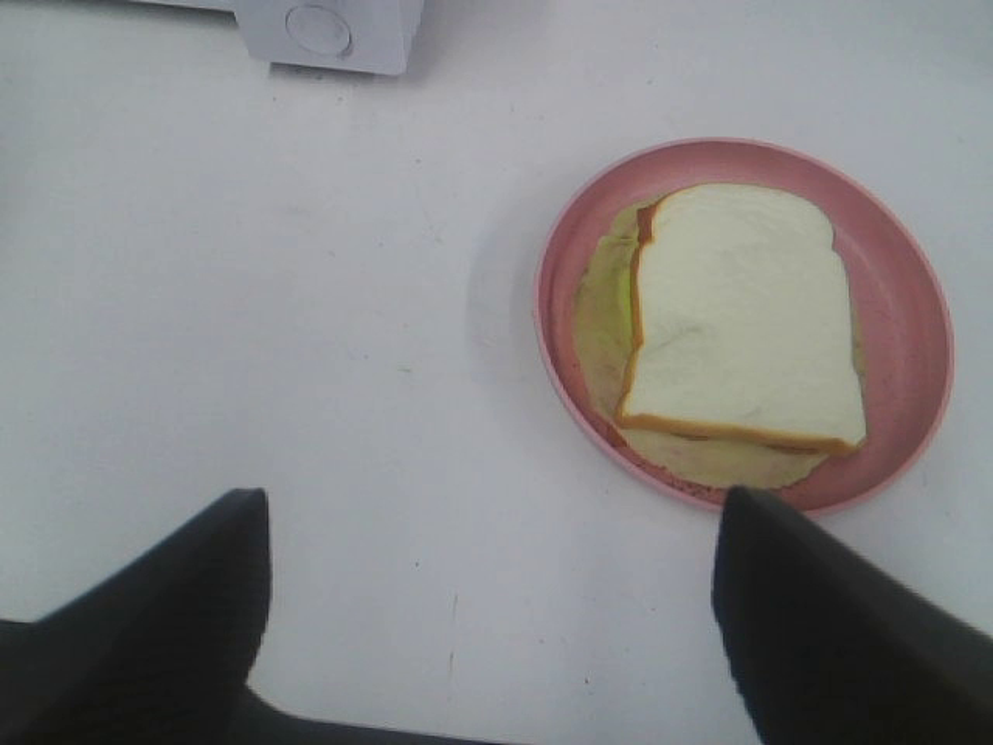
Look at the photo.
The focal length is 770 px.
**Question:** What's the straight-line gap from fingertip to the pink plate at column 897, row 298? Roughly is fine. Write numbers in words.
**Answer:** thirty-seven centimetres

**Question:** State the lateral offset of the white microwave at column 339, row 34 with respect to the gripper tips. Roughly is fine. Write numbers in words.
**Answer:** eight centimetres left

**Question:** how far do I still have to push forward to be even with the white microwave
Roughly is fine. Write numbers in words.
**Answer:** thirty-seven centimetres

